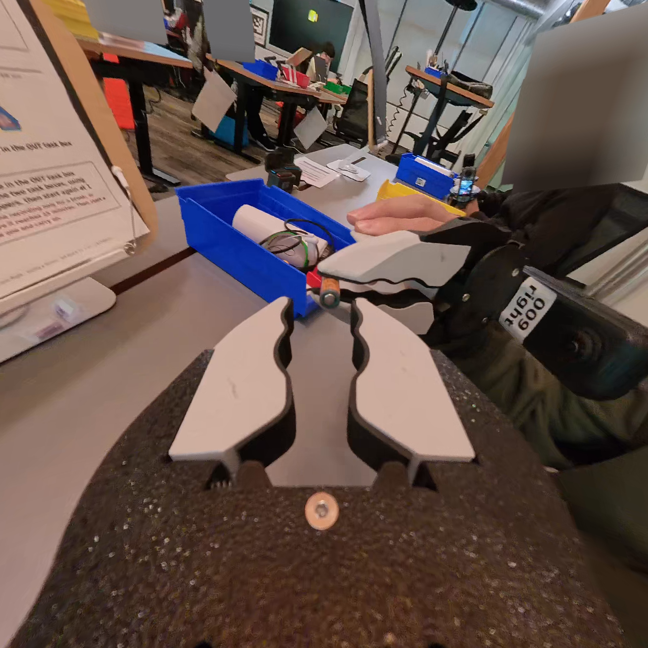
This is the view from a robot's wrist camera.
* **distant one of the surface at (401,256), the instruction sheet at (52,175):** instruction sheet at (52,175)
* **viewer distance to the smaller blue bin at (424,171) (mm):** 1330
* **the grey table at (140,333) distance to camera (mm):** 360
* **real distance the smaller blue bin at (424,171) to the grey table at (140,333) (mm):** 1433
* **closest to lens, the surface at (30,363) or the surface at (237,434):** surface at (237,434)
